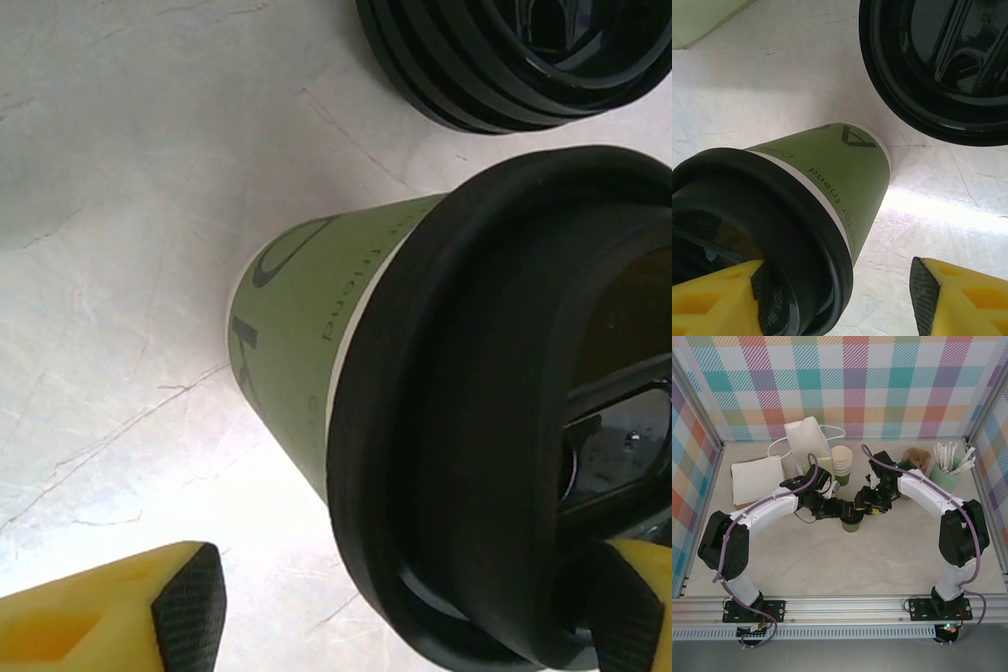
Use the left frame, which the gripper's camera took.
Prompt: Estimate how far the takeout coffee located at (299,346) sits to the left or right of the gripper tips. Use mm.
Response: 18mm to the left

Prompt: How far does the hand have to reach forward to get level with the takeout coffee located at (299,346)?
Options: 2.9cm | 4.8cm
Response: 2.9cm

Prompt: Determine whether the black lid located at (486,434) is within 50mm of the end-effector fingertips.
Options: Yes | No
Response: Yes

